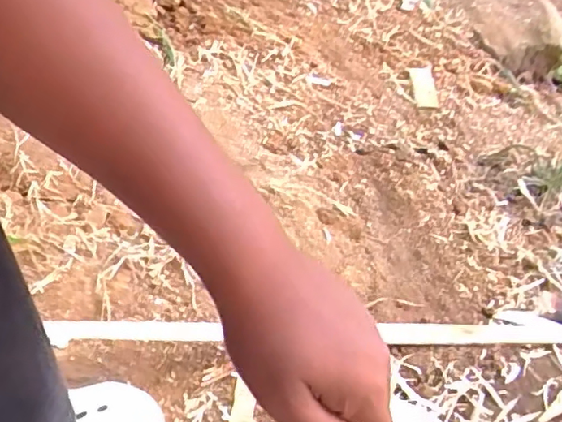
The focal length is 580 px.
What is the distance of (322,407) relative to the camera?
0.30m

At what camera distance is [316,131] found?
2.708 ft

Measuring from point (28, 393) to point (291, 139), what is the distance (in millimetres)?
520

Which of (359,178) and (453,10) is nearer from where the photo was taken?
(359,178)

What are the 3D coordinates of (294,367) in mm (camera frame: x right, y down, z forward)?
(7, 79, 292)

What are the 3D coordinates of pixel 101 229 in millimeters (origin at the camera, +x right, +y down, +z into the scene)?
(-206, 21, 661)

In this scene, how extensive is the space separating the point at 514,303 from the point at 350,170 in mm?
271

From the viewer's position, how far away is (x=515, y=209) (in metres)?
0.83

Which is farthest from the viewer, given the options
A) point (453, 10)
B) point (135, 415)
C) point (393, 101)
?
point (453, 10)

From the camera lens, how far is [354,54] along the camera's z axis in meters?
1.04

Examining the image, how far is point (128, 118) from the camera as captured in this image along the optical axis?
27.6 centimetres

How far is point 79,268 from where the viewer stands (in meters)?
0.62

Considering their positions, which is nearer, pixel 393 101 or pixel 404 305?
pixel 404 305

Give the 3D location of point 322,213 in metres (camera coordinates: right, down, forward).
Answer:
(0.052, 0.003, 0.730)

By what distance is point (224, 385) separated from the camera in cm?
57.0

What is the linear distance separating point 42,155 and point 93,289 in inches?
7.79

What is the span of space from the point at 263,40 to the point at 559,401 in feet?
2.16

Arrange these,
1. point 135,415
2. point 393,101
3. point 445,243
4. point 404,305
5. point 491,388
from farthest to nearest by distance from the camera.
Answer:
point 393,101 > point 445,243 > point 404,305 > point 491,388 > point 135,415

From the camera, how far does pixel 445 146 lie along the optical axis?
3.007 ft

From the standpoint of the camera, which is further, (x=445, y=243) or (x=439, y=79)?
(x=439, y=79)

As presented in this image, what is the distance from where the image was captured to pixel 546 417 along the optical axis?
0.57 meters

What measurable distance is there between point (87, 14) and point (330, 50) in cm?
79.9

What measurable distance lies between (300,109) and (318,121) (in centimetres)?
3.3
